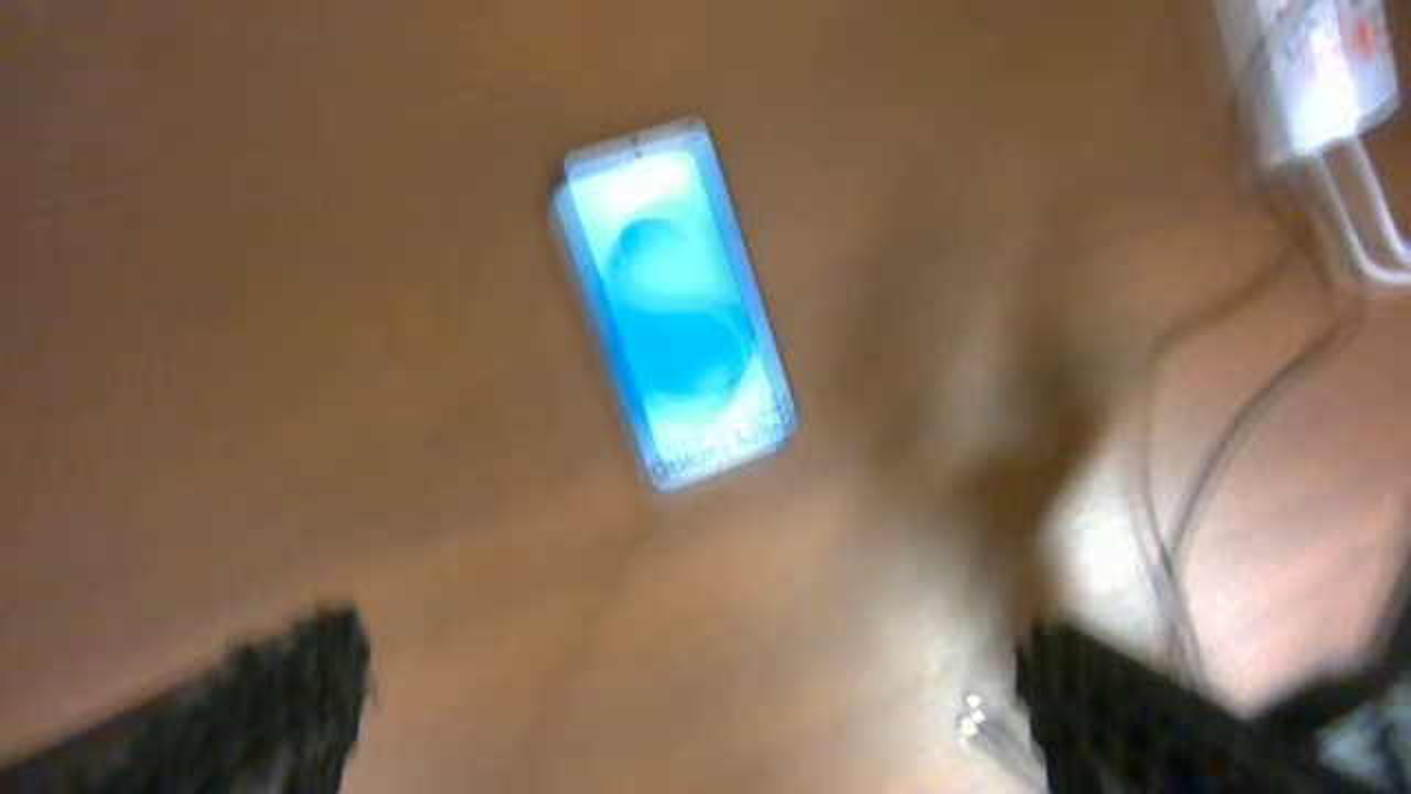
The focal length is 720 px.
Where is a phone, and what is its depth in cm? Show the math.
Position in the image: (644, 210)
Opposite edges: (620, 137), (725, 471)
Size in pixels = sqrt((725 - 620)^2 + (471 - 137)^2) = 350 px
Real size: about 17.4 cm
Distance from the camera = focal length * real size / size in pixels = 720 * 17.4 / 350 = 35.8 cm
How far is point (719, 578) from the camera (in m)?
0.37
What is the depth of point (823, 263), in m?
0.38
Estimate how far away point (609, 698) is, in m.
0.35
